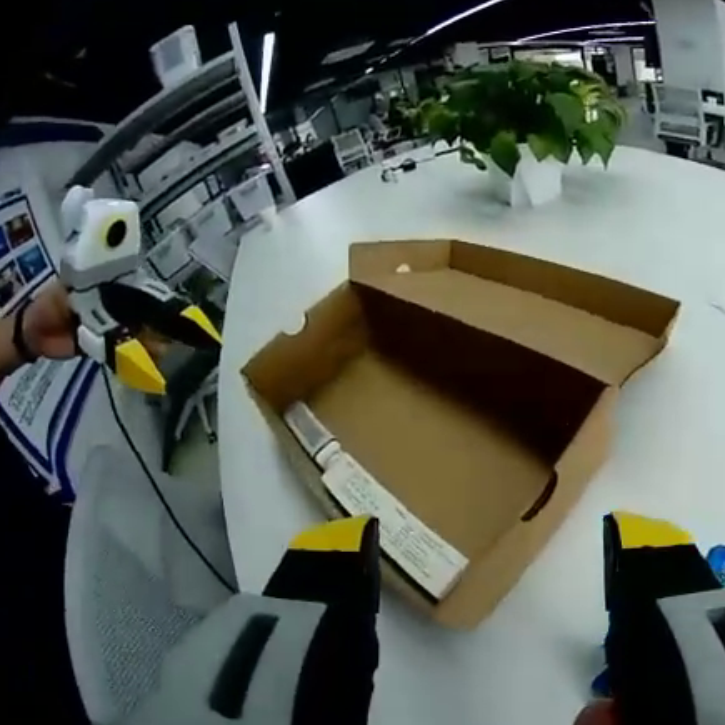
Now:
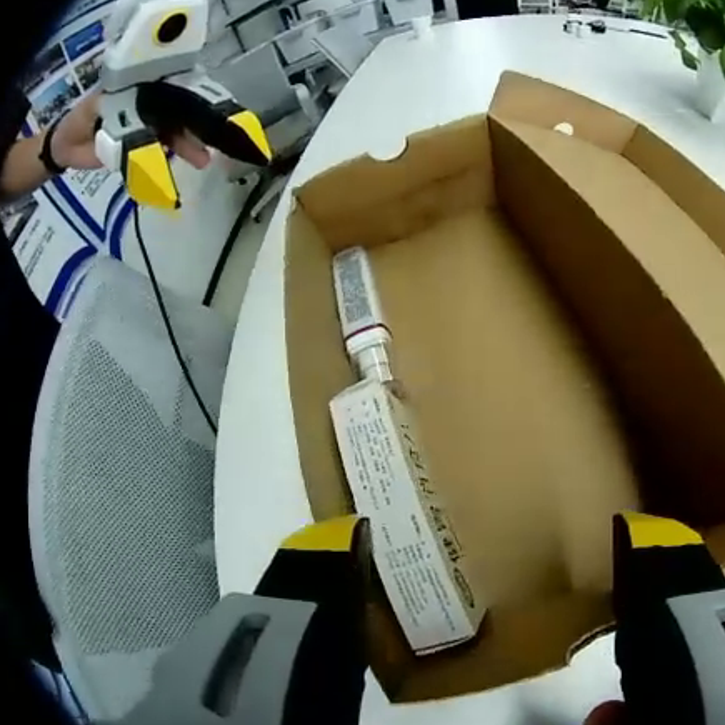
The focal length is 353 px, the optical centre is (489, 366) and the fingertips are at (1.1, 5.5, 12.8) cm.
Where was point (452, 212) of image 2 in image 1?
[353, 352]
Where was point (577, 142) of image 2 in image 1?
[415, 274]
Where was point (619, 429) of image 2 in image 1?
[512, 433]
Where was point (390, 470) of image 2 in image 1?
[372, 493]
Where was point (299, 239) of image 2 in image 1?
[260, 399]
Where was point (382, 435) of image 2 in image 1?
[360, 479]
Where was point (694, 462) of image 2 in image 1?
[559, 412]
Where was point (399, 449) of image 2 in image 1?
[373, 480]
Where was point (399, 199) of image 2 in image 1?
[316, 355]
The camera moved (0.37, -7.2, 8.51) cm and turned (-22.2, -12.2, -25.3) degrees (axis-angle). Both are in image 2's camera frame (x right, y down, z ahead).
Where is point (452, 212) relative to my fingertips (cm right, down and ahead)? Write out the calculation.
In image 1: (353, 352)
Lens distortion: too large to triangulate
Depth by eye ≈ 27.2 cm
Right of the camera ≈ -3.1 cm
Down from the camera ≈ -12.8 cm
Offset = (right, down, depth) - fingertips = (-3.1, -12.8, 27.2) - (1.1, 5.5, 12.8) = (-4.2, -18.3, 14.4) cm
Would the fingertips close on that exact spot? no
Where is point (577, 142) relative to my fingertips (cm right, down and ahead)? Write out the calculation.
In image 1: (415, 274)
Lens distortion: too large to triangulate
Depth by eye ≈ 23.5 cm
Right of the camera ≈ 7.0 cm
Down from the camera ≈ -18.0 cm
Offset = (right, down, depth) - fingertips = (7.0, -18.0, 23.5) - (1.1, 5.5, 12.8) = (5.9, -23.5, 10.7) cm
Would the fingertips close on that exact spot? no
